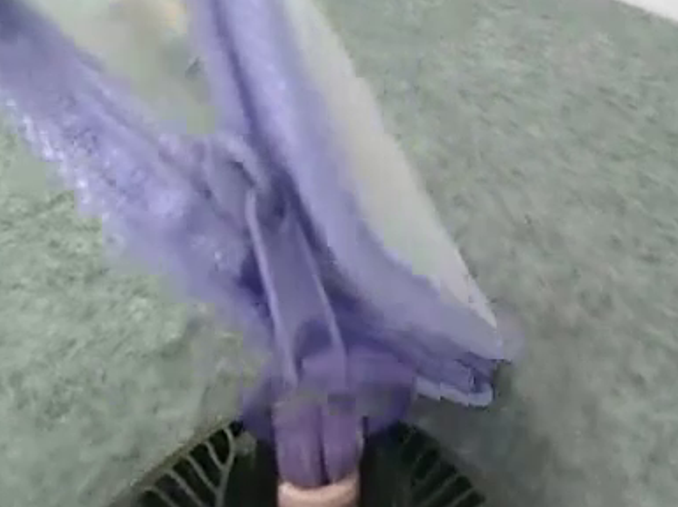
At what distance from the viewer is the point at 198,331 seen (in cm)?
28.0

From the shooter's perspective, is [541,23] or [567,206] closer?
[567,206]

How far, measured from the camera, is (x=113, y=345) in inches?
10.83

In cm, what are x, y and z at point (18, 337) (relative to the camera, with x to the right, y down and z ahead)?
(-10.9, 2.9, 27.7)

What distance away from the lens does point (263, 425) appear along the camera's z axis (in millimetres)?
115

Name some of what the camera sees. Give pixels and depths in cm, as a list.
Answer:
- pouch (235,152): 9.8 cm

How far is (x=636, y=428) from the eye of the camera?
25.6 cm

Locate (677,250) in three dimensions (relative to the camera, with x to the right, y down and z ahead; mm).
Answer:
(137, -1, 318)

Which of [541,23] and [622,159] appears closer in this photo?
[622,159]

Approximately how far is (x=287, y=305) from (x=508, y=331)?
0.642ft

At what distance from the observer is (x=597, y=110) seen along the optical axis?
0.391m

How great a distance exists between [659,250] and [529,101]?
0.370 feet

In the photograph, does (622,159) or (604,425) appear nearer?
(604,425)

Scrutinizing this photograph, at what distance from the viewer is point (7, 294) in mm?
291

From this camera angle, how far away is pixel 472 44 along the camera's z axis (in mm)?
434

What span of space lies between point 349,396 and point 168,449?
0.147 metres

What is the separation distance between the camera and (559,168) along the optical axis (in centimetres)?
35.6

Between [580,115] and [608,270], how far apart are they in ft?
0.359
